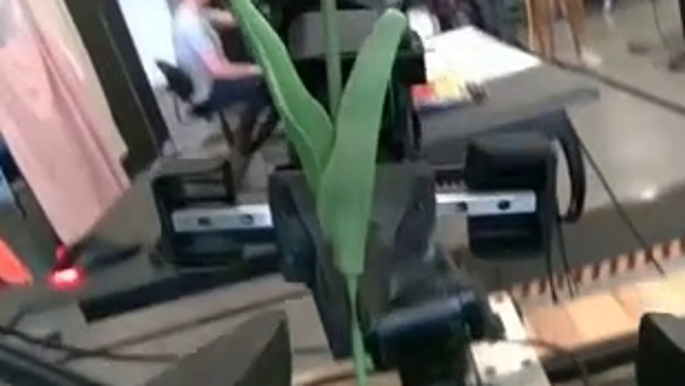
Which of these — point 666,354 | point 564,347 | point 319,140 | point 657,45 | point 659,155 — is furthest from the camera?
point 657,45

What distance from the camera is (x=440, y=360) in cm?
51.8

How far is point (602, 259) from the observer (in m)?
2.432

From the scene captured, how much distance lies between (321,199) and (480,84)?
31.57 inches

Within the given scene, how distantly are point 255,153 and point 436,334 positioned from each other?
0.726ft

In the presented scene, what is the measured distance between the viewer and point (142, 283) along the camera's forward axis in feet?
3.033

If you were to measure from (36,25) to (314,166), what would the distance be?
14.138 feet

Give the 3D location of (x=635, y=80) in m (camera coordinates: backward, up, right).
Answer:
(-4.254, 0.687, 1.787)

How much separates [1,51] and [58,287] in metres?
3.218

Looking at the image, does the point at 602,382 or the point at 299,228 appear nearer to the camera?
the point at 299,228

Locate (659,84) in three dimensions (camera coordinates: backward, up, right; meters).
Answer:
(-4.048, 0.631, 1.848)

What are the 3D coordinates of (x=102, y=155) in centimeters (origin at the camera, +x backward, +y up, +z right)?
(-437.1, 21.8, -140.8)

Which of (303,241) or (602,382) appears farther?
(602,382)

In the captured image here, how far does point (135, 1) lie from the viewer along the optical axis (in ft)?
15.655

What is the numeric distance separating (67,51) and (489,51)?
12.160 ft

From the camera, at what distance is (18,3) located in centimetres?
402.3

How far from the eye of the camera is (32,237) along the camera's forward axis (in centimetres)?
399.3

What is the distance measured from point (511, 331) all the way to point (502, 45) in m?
0.704

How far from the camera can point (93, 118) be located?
14.511 feet

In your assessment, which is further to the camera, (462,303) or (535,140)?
(462,303)

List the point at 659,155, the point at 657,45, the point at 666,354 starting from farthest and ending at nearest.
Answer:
the point at 657,45 → the point at 659,155 → the point at 666,354

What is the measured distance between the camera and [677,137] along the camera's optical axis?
3.403 meters

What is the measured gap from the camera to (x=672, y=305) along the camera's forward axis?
60.9cm
